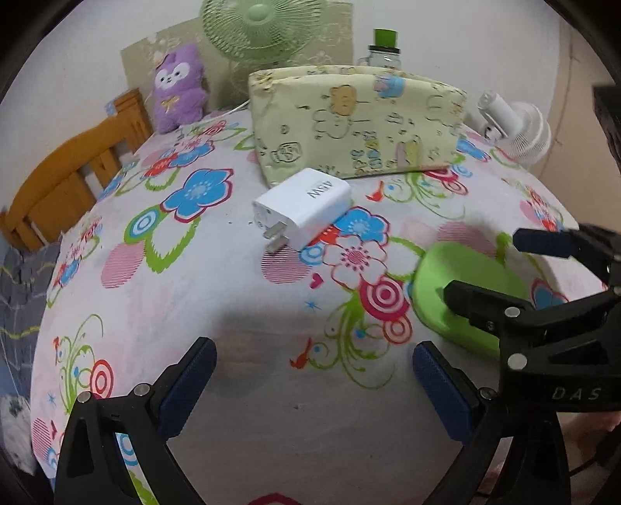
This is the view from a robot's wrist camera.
I want to know how far pixel (294, 171) is from the camera. Use metres. Just the number.

0.18

Please tell me the depth of pixel (205, 86) as seen from the camera. Use metres. Just the number.

0.42

distance from camera to pixel (314, 212)? Use metres. Just the number.

0.15

Does pixel (487, 362) sit beyond the 0.23 m mark from the camera? (yes/no)

No

Along the viewing direction, how far away is pixel (202, 448)? Use metres. Just the number.

0.09

Camera distance of pixel (352, 70)? Use metres. Just the number.

0.23

How far does the camera sit from pixel (448, 366)? Use metres. Just the number.

0.08

What's the spatial distance between pixel (448, 366) and pixel (294, 171)? Use metres. Just the number.

0.17

